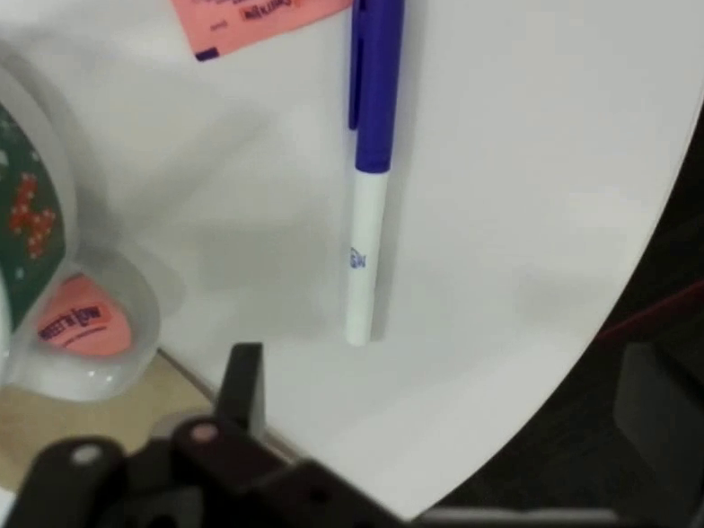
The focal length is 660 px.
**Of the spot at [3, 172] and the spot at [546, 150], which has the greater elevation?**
the spot at [3, 172]

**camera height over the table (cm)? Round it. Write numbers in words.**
twenty-three centimetres

